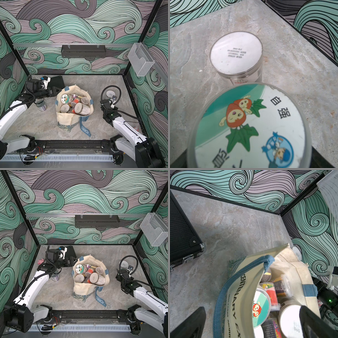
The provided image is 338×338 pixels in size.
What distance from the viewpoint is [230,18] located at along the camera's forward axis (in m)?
0.373

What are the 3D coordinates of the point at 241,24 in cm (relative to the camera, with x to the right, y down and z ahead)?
(-4.6, -20.8, 35.3)

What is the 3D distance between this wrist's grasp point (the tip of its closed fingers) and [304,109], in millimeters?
154

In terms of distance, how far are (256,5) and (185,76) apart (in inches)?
15.48

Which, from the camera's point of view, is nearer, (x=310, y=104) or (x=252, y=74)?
(x=252, y=74)

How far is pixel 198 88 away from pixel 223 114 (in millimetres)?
205

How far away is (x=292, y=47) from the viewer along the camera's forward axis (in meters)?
0.286

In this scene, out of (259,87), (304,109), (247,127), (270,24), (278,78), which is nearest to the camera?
(247,127)

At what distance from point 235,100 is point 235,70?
0.204 ft

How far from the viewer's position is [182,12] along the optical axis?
0.375m

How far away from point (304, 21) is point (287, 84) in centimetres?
23.7

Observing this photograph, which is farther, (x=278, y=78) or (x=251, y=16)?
(x=251, y=16)

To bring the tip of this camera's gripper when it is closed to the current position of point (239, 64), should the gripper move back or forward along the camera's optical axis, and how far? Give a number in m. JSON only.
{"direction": "forward", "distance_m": 0.044}

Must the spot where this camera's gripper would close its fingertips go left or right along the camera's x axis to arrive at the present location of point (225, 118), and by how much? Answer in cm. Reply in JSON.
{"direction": "left", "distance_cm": 2.0}

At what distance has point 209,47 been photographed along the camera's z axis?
1.006 feet

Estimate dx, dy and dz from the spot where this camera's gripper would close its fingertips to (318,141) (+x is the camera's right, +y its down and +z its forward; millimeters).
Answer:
(121, 49, 83)

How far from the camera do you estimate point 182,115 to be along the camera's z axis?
21.1 centimetres

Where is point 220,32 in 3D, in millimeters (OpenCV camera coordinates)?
(-120, -173, 338)

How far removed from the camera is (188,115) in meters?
0.210

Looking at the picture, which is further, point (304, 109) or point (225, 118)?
point (304, 109)

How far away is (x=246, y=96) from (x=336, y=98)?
22.9 centimetres

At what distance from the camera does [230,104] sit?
0.257ft

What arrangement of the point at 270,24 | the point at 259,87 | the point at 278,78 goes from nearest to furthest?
the point at 259,87, the point at 278,78, the point at 270,24

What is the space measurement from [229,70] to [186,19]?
1.443ft

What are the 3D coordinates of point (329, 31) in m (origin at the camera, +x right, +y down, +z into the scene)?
(0.217, -0.141, 0.276)

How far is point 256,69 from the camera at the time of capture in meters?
0.149

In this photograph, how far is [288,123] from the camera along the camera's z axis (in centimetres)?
6.6
